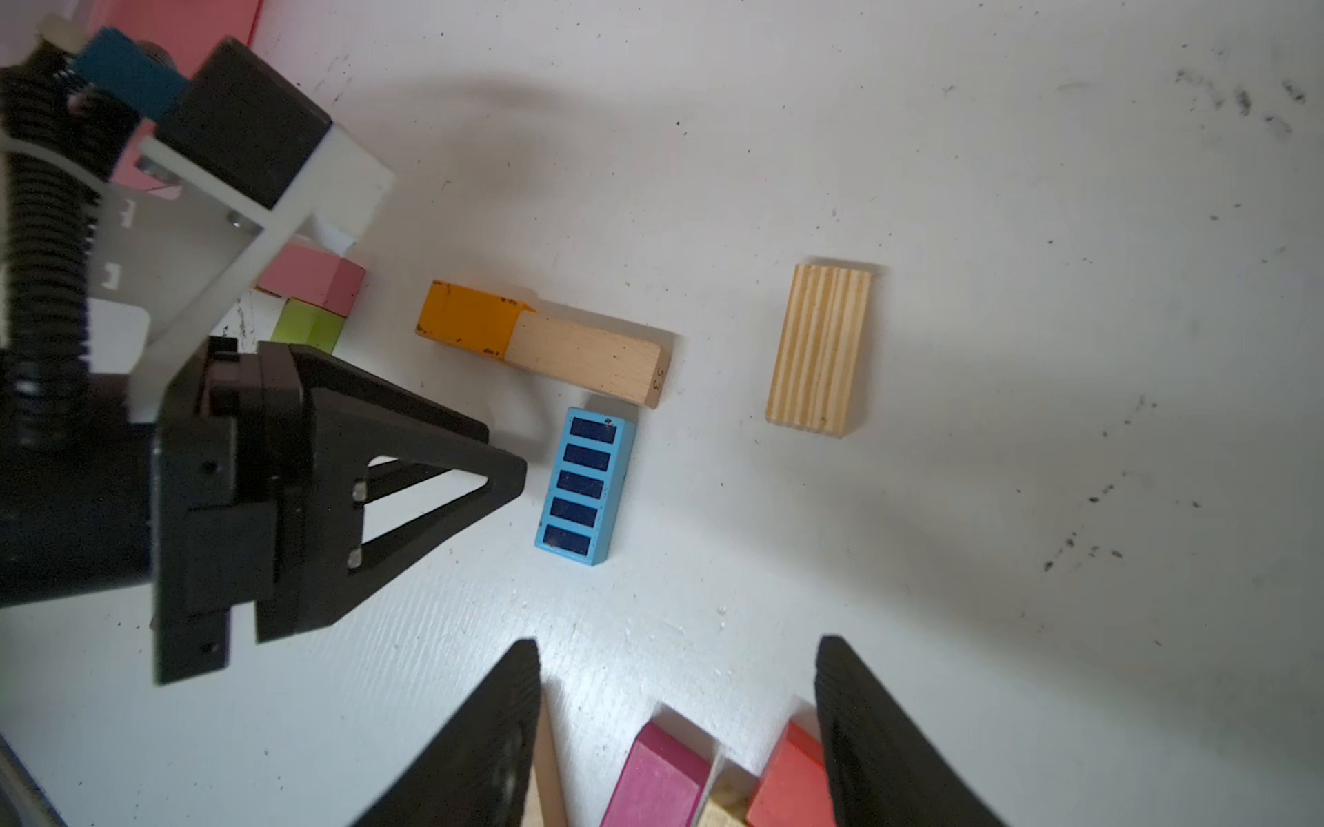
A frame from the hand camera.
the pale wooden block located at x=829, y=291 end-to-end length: 6.2 cm.
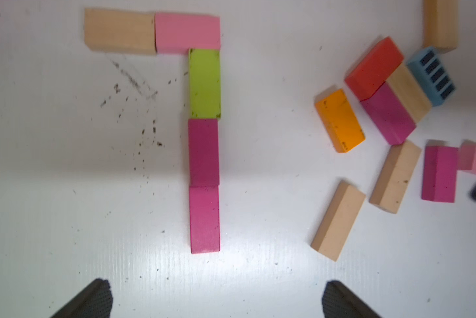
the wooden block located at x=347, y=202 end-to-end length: 7.4 cm.
